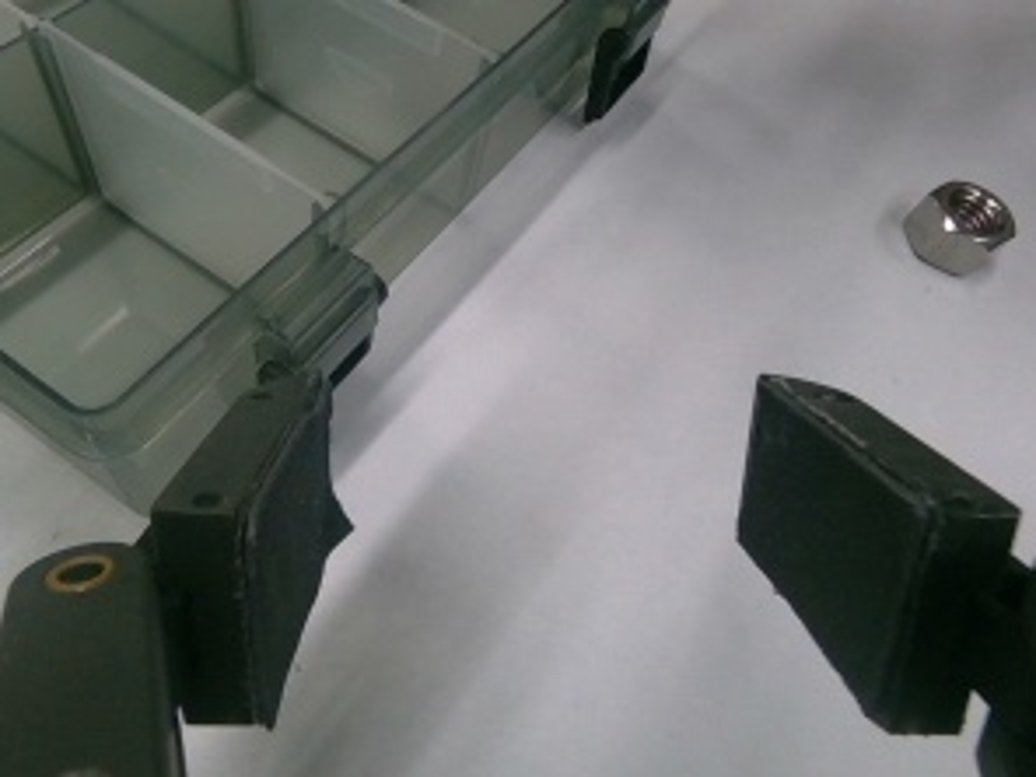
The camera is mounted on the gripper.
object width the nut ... 0.9 inches
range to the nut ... 7.3 inches
